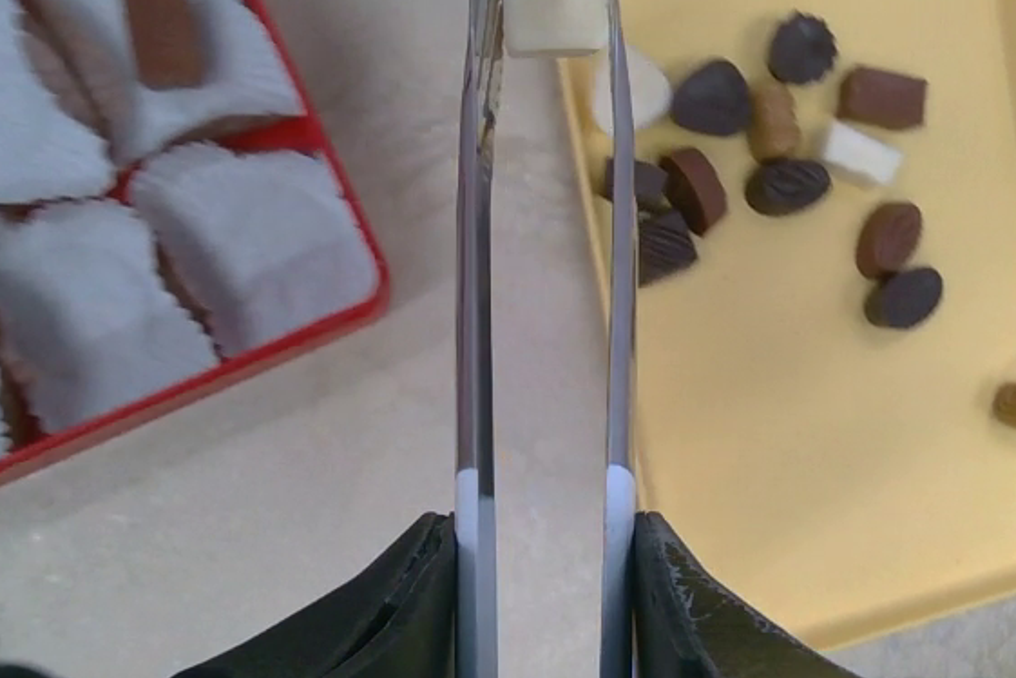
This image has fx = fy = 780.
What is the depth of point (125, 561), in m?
0.29
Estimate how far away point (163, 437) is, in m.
0.29
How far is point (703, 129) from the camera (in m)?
0.32
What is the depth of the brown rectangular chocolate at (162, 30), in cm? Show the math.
Actual span ≈ 2.3 cm
Endpoints: (131, 36), (201, 24)
Apparent span = √((201 − 131)² + (36 − 24)²) = 71 px
Depth = focal length × actual span ÷ apparent span = 780 × 2.3 ÷ 71 = 25.3 cm
